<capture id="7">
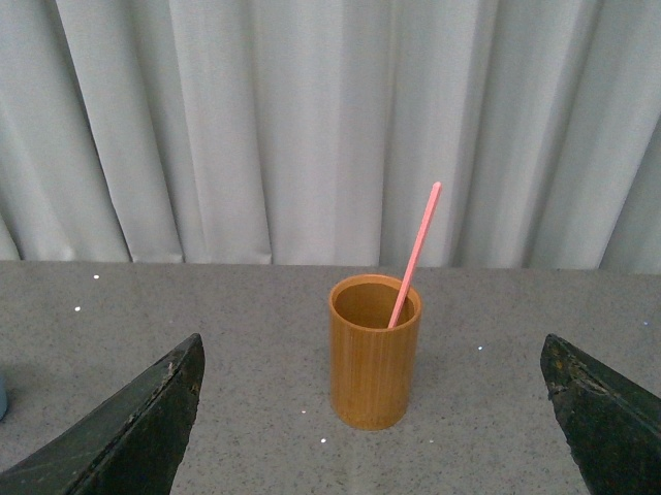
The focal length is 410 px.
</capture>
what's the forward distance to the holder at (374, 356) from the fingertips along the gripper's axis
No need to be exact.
Along the gripper's pointing direction, the holder at (374, 356) lies ahead of the fingertips by 18 centimetres.

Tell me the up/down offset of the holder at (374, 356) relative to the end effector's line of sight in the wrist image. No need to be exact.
In the wrist camera image, the vertical offset of the holder at (374, 356) from the gripper's pointing line is 18 centimetres down.

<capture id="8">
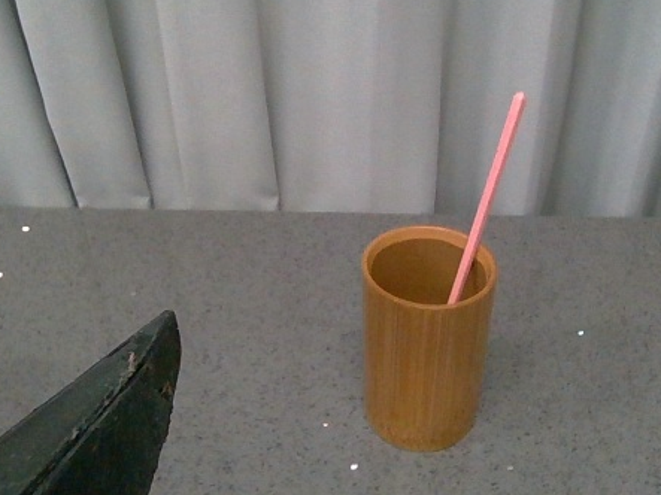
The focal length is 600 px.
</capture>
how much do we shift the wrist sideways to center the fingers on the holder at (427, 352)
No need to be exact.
The TCP must translate sideways to align with the holder at (427, 352), by 3 centimetres to the right.

